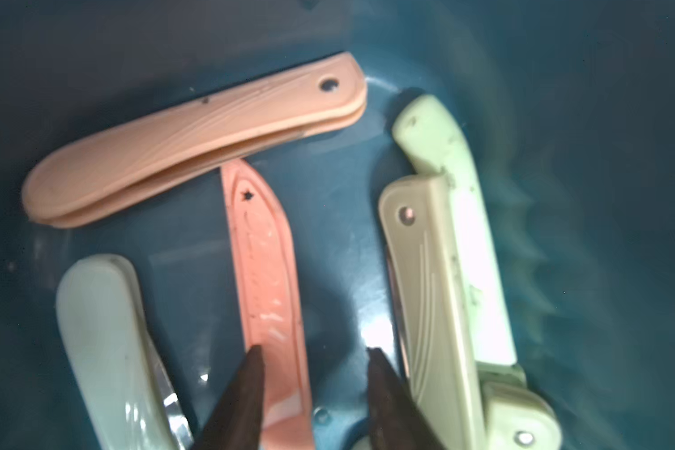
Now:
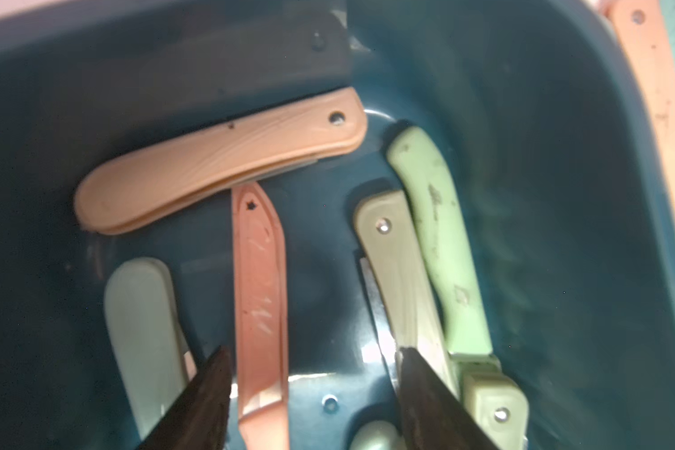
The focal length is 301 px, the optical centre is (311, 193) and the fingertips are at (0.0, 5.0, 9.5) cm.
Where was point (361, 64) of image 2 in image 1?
[359, 25]
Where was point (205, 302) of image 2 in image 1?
[178, 304]
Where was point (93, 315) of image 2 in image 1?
[44, 323]
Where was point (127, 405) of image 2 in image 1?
[89, 423]
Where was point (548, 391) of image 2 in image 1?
[582, 413]
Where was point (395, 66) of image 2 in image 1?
[399, 25]
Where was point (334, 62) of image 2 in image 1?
[327, 22]
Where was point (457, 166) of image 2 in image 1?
[474, 144]
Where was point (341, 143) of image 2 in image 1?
[335, 111]
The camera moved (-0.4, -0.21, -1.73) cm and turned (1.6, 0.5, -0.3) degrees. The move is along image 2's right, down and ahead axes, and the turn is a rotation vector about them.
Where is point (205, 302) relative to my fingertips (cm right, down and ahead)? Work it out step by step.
Match in image 1: (178, 304)
Lens distortion: small
Corrected for the turn = (178, 304) rotated by (-1.6, -0.5, 0.3) degrees = (173, 313)
Disparity in x = 173 - 205 = -32 px
Pixels from centre = 173 - 311 = -138 px
Depth = (focal length · move right - pixels from centre · move ahead) / disparity = (301 · (-0.4) - (-138) · (-1.73)) / (-32) = (-120.4 - 238.74) / (-32) = -359.14 / (-32) = 11.2 cm
Right of the camera ≈ -4.0 cm
Down from the camera ≈ 3.8 cm
From the fingertips = (right, down, depth) - fingertips = (-4.0, 3.8, 11.2) - (0.0, 5.0, 9.5) = (-4.0, -1.2, 1.7) cm
If I closed now, would that point be between the fingertips? no
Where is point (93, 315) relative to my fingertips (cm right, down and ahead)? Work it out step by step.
Match in image 1: (44, 323)
Lens distortion: small
Corrected for the turn = (44, 323) rotated by (-1.6, -0.5, 0.3) degrees = (35, 333)
Disparity in x = 35 - 93 = -58 px
Pixels from centre = 35 - 311 = -276 px
Depth = (focal length · move right - pixels from centre · move ahead) / disparity = (301 · (-0.4) - (-276) · (-1.73)) / (-58) = (-120.4 - 477.48) / (-58) = -597.88 / (-58) = 10.3 cm
Right of the camera ≈ -7.5 cm
Down from the camera ≈ 3.9 cm
From the fingertips = (right, down, depth) - fingertips = (-7.5, 3.9, 10.3) - (0.0, 5.0, 9.5) = (-7.5, -1.1, 0.8) cm
If I closed now, would that point be between the fingertips? no
